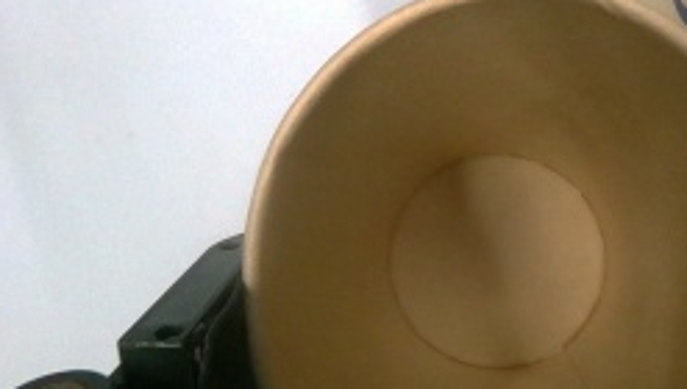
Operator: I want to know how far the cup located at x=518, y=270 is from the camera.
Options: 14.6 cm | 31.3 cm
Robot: 14.6 cm
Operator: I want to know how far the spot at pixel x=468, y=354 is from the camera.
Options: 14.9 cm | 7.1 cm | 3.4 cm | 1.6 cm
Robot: 14.9 cm
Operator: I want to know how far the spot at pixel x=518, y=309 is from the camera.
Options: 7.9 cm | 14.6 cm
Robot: 14.6 cm
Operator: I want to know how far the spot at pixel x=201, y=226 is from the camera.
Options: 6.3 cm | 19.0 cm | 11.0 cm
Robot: 19.0 cm
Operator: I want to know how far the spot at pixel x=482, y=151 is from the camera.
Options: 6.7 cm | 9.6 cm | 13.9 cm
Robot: 13.9 cm
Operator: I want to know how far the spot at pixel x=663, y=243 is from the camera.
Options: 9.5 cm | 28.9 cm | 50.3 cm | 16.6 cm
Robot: 9.5 cm
